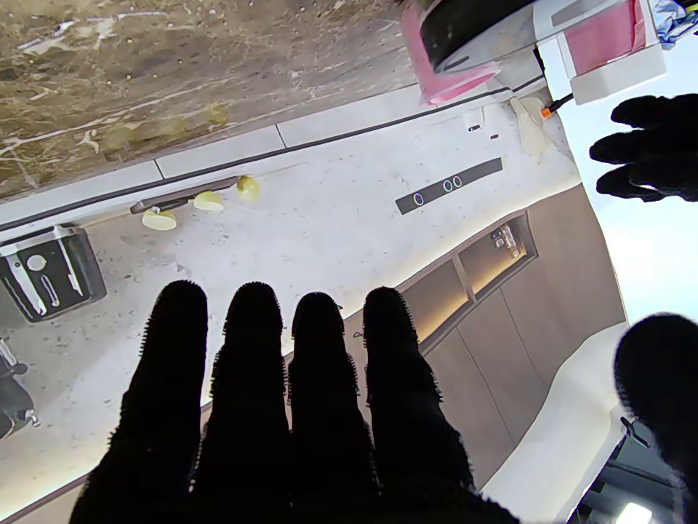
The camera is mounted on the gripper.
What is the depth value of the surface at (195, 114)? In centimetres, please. 38.7 centimetres.
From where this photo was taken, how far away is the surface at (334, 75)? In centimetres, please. 44.0 centimetres.
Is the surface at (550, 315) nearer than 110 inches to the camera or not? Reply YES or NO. YES.
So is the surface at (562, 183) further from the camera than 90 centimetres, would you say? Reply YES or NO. YES.
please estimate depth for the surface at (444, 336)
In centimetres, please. 91.9 centimetres.
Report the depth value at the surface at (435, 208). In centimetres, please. 94.0 centimetres.
